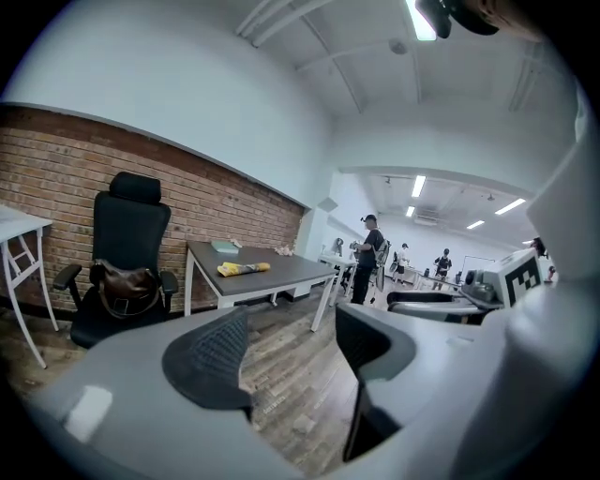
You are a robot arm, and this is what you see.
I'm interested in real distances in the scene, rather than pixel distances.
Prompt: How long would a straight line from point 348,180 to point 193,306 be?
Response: The real-world distance between point 348,180 and point 193,306 is approximately 348 centimeters.

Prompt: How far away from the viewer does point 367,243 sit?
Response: Seen from the camera, point 367,243 lies at a depth of 216 centimeters.

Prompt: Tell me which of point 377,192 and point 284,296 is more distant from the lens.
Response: From the camera's viewpoint, the farther of point 377,192 and point 284,296 is point 377,192.

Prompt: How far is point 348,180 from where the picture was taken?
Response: In camera coordinates, point 348,180 has a depth of 301 centimeters.

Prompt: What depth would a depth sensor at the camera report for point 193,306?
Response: Along the camera's viewing axis, point 193,306 is 108 centimeters out.

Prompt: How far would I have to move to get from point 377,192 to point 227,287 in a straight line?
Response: The real-world distance between point 377,192 and point 227,287 is approximately 575 centimeters.

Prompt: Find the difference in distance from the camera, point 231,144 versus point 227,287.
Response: The depth of point 231,144 exceeds that of point 227,287 by 45 centimeters.

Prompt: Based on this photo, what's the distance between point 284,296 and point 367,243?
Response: The distance from point 284,296 to point 367,243 is 159 centimeters.

